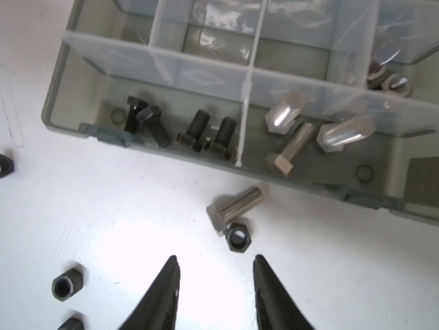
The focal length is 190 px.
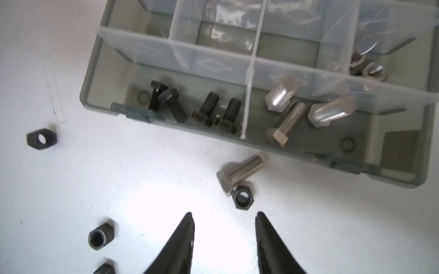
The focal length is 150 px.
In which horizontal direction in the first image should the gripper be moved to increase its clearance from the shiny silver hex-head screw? left
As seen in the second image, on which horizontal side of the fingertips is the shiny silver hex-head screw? right
